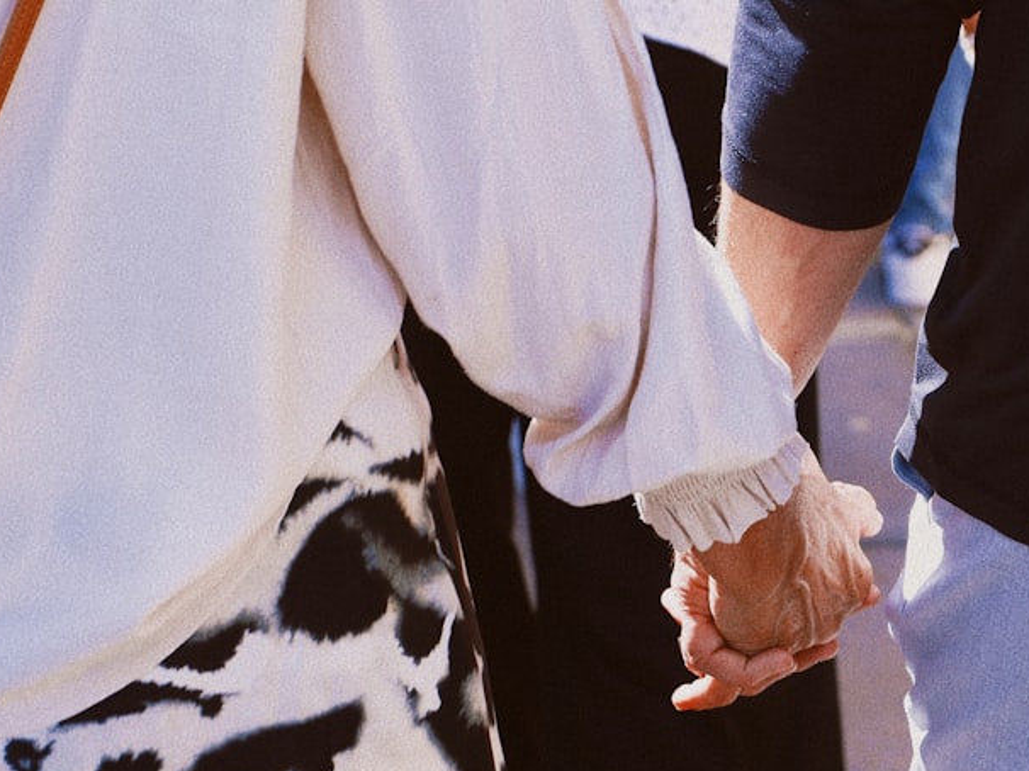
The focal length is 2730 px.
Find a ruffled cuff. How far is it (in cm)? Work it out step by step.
Location: (722, 500)
Edge pixels: (652, 527), (809, 450)
Size in the image = √((809 − 652)² + (527 − 450)²) = 175 px
True size ≈ 9.0 cm
Distance = focal length × true size ÷ size in the image = 2730 × 9.0 ÷ 175 = 140.4 cm
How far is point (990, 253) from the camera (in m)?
1.462
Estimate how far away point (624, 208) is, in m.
1.317
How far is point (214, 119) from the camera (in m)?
1.219
